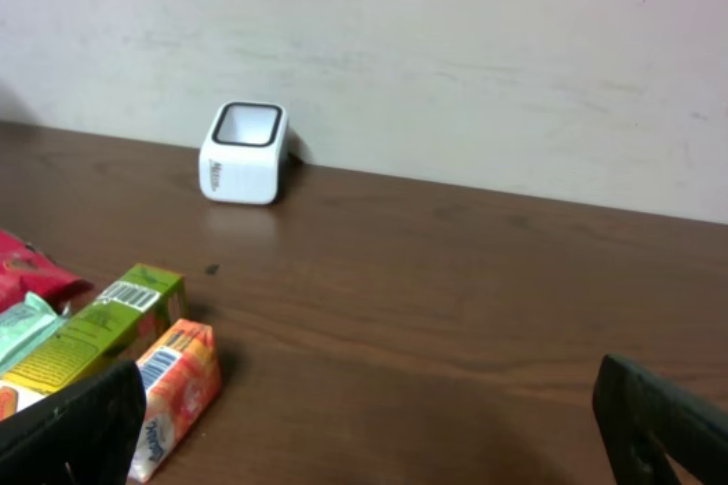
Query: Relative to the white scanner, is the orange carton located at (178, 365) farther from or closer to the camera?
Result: closer
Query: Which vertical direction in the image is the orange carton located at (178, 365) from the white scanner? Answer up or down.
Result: down
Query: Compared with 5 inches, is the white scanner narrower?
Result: yes
